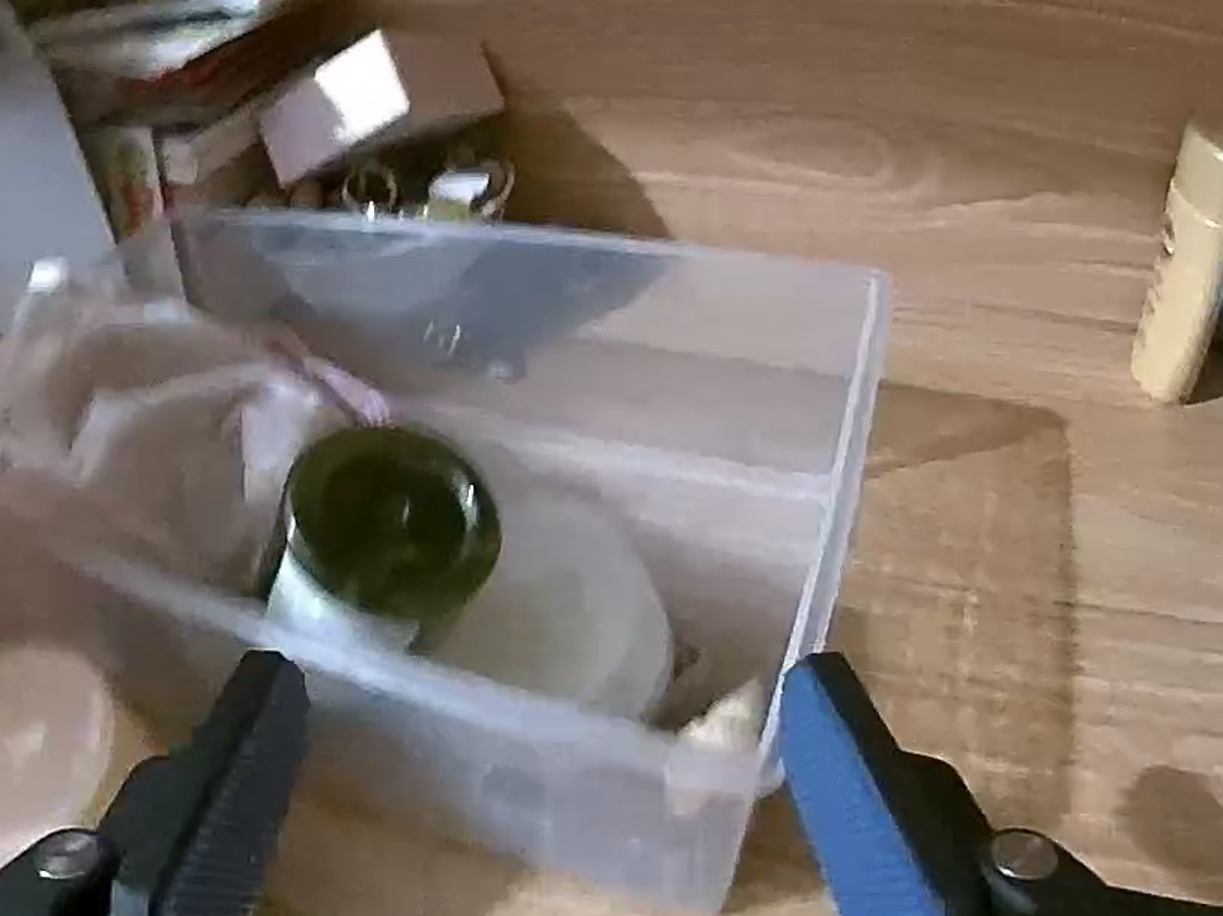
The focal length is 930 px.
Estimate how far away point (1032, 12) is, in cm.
27.1
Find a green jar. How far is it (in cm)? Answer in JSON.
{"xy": [389, 532], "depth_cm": 16.4}
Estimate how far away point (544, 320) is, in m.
0.296
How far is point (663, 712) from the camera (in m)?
0.221
